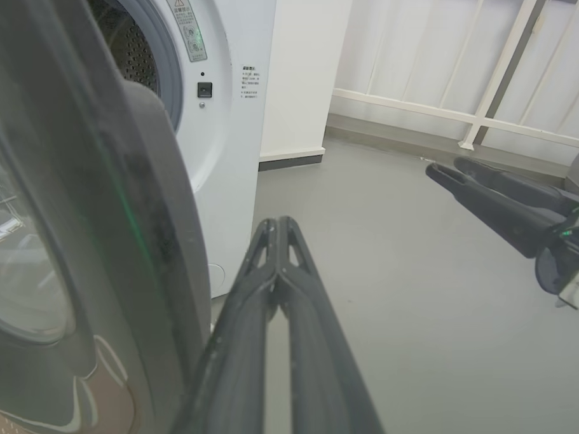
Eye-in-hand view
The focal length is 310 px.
What is the distance between the camera and the spot at pixel 463,298?
(A) 9.1 centimetres
(B) 86.3 centimetres
(C) 40.8 centimetres
(D) 19.3 centimetres
(B) 86.3 centimetres
So how far away from us is the spot at pixel 468,372 in this picture?
(A) 35.4 centimetres
(B) 249.2 centimetres
(C) 67.9 centimetres
(D) 130.0 centimetres
(C) 67.9 centimetres
Would you say the spot at pixel 312,100 or the spot at pixel 451,241 is farther from the camera?
(A) the spot at pixel 451,241
(B) the spot at pixel 312,100
(B) the spot at pixel 312,100
Next: the spot at pixel 272,162 or the spot at pixel 298,58, which is closer to the camera?
(A) the spot at pixel 272,162
(B) the spot at pixel 298,58
(B) the spot at pixel 298,58
How far back from the lens is the spot at pixel 382,284?
(A) 45.8 centimetres
(B) 163.6 centimetres
(C) 86.6 centimetres
(D) 24.2 centimetres
(C) 86.6 centimetres
Straight-line distance, the spot at pixel 382,284 to the spot at pixel 463,298?
(A) 36.5 centimetres
(B) 22.8 centimetres
(B) 22.8 centimetres
